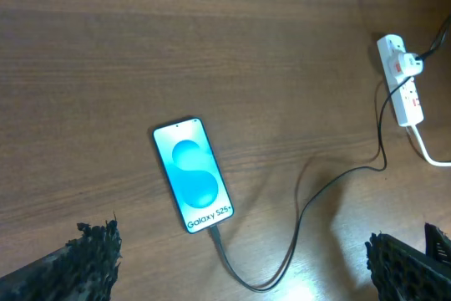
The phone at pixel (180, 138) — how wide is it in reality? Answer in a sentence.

The width of the phone at pixel (180, 138) is 74 millimeters.

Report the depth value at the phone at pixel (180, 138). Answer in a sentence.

The estimated depth of the phone at pixel (180, 138) from the camera is 397 millimeters.

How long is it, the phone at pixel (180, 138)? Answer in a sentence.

Lengthwise, the phone at pixel (180, 138) comes in at around 159 millimeters.

